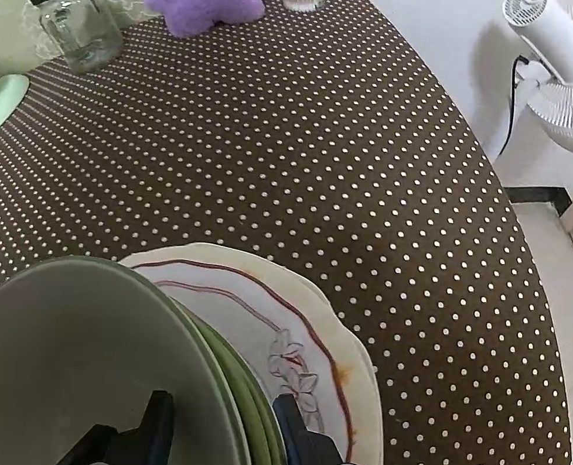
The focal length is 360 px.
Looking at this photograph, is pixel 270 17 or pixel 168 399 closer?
pixel 168 399

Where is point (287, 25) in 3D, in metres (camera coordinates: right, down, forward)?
(0.013, -0.253, 0.387)

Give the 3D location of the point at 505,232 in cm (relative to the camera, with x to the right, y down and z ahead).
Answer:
(16.3, -0.9, 23.3)

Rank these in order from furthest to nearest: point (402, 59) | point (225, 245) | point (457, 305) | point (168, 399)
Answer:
point (402, 59), point (225, 245), point (457, 305), point (168, 399)

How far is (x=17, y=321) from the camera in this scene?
0.09 m

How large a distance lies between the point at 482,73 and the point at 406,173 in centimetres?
57.1

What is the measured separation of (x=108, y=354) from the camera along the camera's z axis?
0.10 metres

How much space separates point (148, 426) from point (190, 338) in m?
0.04

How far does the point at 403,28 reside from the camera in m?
0.54

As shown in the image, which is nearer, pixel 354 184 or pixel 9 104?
pixel 354 184

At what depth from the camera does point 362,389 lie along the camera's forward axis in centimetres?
14.6

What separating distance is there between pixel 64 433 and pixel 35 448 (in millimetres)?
15

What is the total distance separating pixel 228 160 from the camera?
0.28 m

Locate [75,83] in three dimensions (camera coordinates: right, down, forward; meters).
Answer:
(-0.257, -0.211, 0.386)

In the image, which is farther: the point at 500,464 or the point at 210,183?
the point at 210,183

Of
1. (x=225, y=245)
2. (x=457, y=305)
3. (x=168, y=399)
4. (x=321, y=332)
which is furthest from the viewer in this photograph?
(x=225, y=245)

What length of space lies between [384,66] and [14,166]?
407mm

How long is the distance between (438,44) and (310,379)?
0.66 meters

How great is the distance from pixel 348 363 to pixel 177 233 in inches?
6.01

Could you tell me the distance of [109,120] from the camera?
1.076 ft

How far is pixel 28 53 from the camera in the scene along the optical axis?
0.43m

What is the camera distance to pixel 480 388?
18.0 centimetres

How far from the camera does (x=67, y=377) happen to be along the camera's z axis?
0.10 meters
